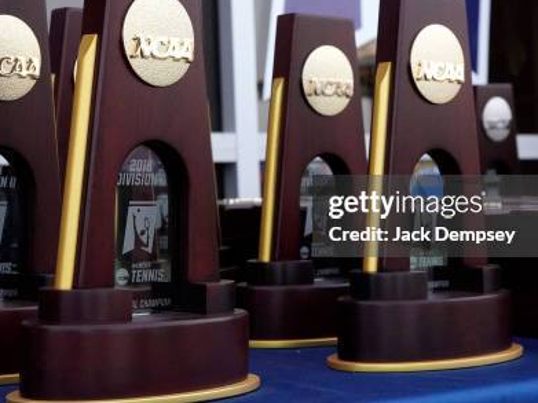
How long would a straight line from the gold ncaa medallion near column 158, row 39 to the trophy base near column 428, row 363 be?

about 27.3 cm

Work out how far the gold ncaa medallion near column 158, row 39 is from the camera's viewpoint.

about 97.5 cm

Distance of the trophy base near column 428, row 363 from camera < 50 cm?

nope

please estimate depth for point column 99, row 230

about 93.7 cm

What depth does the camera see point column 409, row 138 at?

about 106.6 cm

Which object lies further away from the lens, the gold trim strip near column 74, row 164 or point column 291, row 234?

point column 291, row 234

